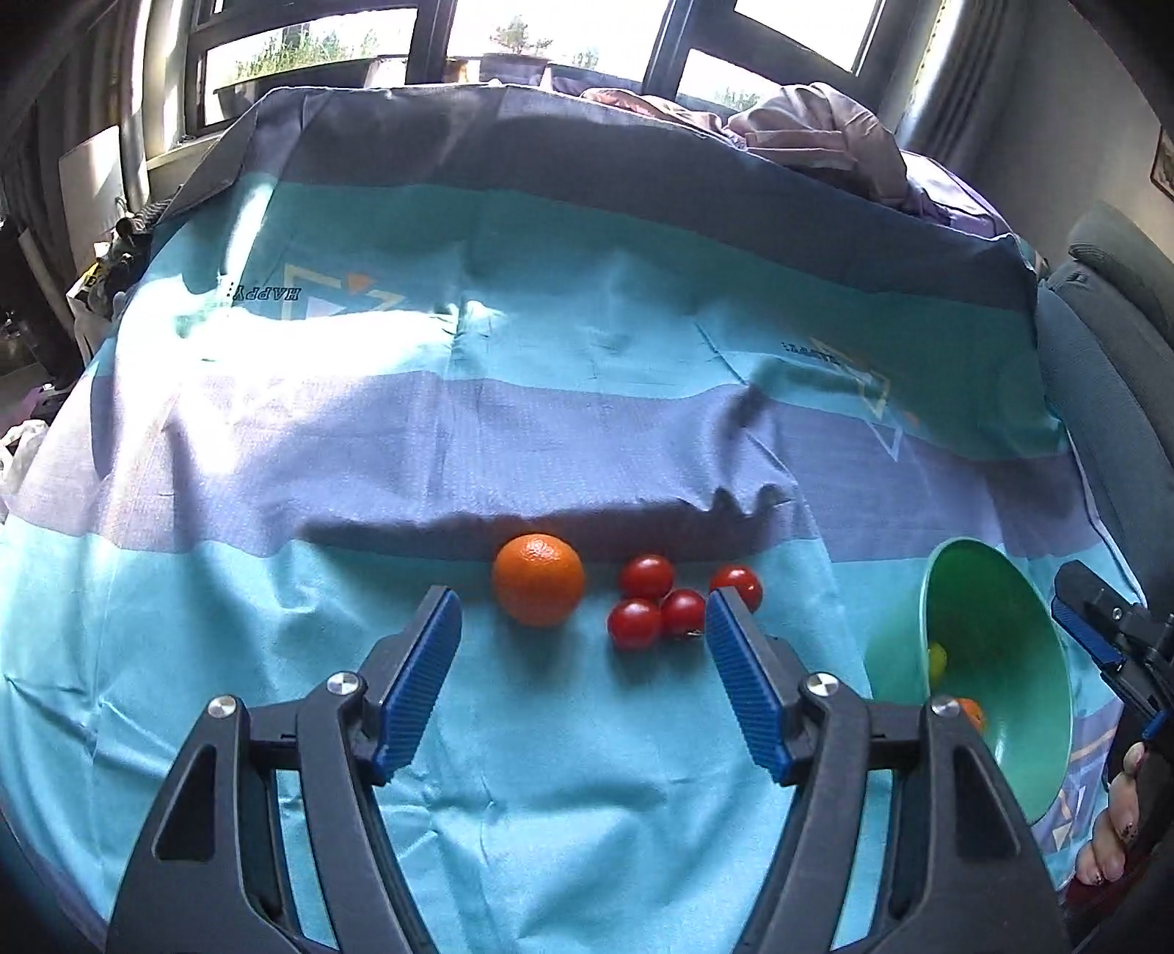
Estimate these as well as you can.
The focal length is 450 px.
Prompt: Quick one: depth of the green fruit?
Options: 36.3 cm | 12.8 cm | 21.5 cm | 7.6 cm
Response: 21.5 cm

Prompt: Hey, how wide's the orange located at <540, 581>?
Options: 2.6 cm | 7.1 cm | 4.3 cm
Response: 4.3 cm

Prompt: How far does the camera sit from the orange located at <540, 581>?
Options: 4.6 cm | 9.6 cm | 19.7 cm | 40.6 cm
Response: 19.7 cm

